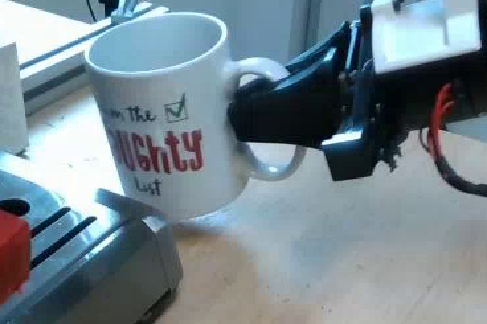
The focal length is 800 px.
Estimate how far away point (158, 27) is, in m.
0.478
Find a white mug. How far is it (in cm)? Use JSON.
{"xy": [166, 76], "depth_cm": 41.0}
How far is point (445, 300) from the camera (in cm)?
47.3
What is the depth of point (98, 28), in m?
0.689
